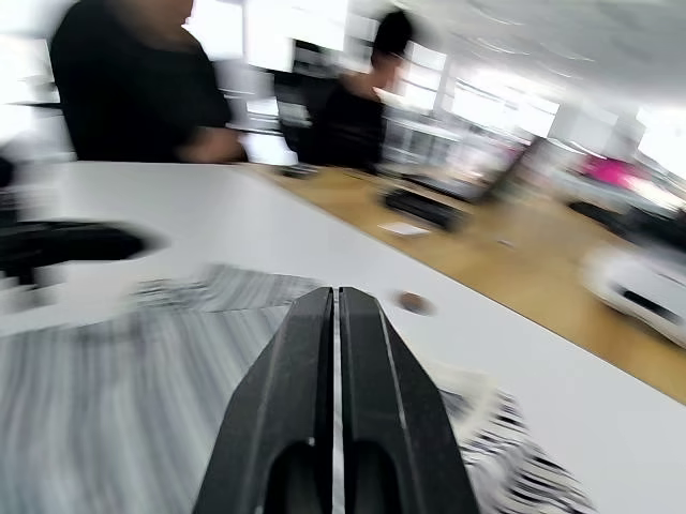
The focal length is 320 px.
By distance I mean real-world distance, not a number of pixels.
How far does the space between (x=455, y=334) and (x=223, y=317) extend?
0.825ft

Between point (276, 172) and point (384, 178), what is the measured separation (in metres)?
0.36

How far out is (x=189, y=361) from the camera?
0.26 m

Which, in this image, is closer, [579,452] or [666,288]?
[579,452]

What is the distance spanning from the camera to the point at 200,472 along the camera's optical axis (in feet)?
0.63

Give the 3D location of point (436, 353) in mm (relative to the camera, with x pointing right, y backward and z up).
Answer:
(98, -334, -79)

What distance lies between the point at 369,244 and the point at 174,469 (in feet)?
1.40

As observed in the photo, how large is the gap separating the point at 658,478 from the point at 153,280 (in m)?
0.49

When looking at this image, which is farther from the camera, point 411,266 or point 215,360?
point 411,266

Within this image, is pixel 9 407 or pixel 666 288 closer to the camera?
pixel 9 407

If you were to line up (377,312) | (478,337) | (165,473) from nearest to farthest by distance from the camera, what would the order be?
(377,312)
(165,473)
(478,337)

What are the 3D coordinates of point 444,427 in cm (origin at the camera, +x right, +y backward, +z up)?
(1.8, -5.7, -2.6)

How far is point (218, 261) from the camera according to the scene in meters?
0.40

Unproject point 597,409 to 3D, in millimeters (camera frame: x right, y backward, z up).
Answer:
(246, -311, -127)

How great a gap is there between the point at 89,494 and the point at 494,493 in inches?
9.53

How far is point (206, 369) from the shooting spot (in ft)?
0.83

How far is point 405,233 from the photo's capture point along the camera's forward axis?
2.074ft

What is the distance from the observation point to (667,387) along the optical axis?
1.211 feet

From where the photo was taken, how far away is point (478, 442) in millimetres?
248

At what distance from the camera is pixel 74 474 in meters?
0.18

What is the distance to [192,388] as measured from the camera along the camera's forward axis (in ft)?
0.78

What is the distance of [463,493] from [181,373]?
24.7 centimetres

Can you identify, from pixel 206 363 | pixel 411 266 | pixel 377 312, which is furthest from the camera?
pixel 411 266
